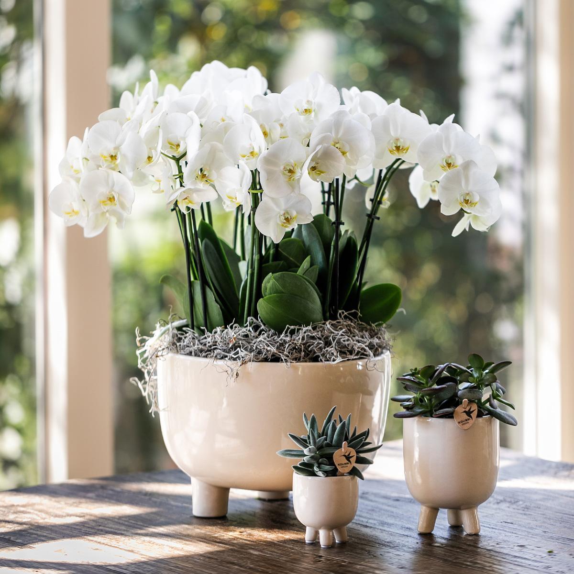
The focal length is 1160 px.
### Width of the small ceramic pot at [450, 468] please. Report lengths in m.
Approximately 0.107 metres.

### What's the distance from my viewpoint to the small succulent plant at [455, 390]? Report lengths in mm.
1341 millimetres.

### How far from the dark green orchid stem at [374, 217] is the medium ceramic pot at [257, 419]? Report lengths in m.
I'd say 0.293 metres.

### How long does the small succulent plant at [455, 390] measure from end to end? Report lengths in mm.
I'd say 134 millimetres.

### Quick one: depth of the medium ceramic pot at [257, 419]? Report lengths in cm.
137.4 centimetres from the camera.

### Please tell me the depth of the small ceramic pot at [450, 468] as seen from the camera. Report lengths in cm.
133.1 centimetres, roughly.

